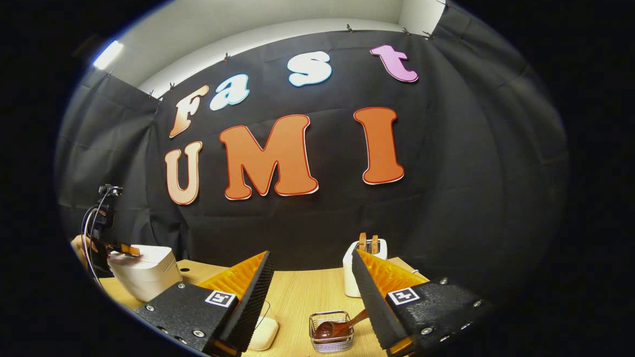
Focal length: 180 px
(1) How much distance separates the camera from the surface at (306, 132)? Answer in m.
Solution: 0.601
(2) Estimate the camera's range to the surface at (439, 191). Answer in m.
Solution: 0.564
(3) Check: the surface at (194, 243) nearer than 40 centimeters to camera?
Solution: No
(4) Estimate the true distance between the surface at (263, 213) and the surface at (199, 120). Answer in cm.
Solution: 57.6
